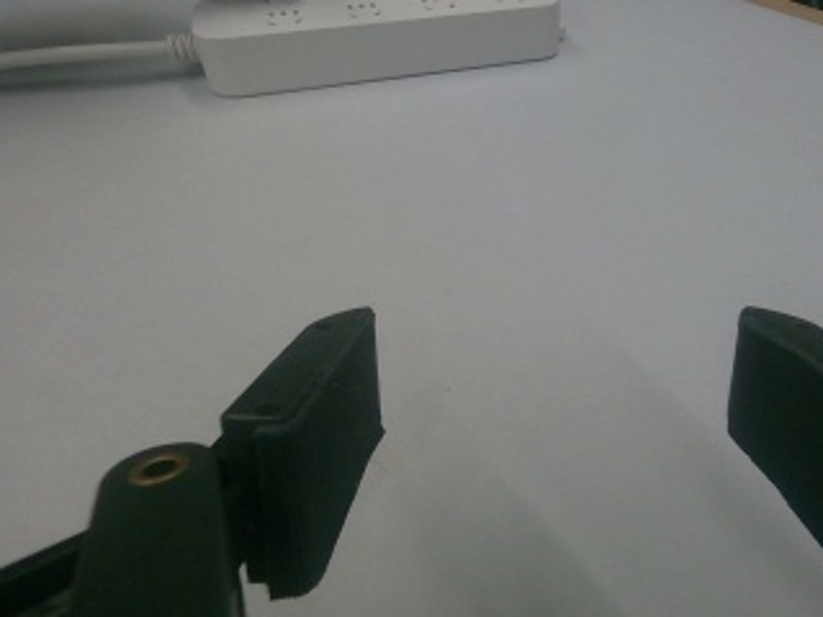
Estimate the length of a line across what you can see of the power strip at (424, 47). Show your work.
Real size ≈ 19.6 cm
Edge pixels: (196, 47), (556, 47)
Apparent size = 556 − 196 = 360 px
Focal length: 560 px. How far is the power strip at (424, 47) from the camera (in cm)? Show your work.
Distance from the camera = focal length × real size / apparent size = 560 × 19.6 / 360 = 30.5 cm
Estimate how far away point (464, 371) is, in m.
0.17
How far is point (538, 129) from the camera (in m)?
0.28
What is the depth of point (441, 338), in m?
0.18
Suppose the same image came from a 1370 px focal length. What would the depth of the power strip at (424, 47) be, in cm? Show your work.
Distance from the camera = focal length × real size / apparent size = 1370 × 19.6 / 360 = 74.6 cm
